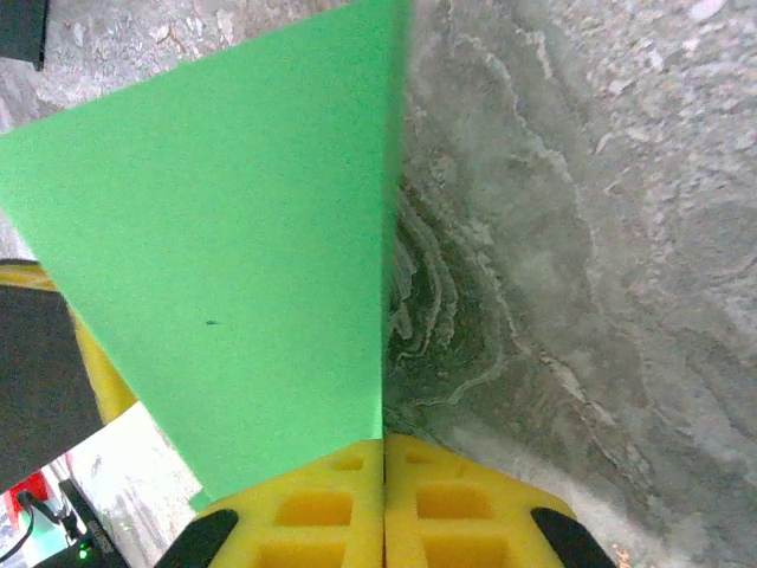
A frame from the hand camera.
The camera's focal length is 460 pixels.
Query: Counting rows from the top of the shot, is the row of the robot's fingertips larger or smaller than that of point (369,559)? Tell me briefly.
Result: The row number is smaller for the robot's fingertips.
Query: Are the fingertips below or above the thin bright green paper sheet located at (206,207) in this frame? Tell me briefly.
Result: In the frame, the fingertips are below the thin bright green paper sheet located at (206,207).
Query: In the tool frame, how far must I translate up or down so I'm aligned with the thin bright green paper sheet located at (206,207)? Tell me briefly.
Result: Move the gripper 0.045 m up.
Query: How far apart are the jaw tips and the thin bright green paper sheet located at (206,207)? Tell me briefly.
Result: 0.064 m.
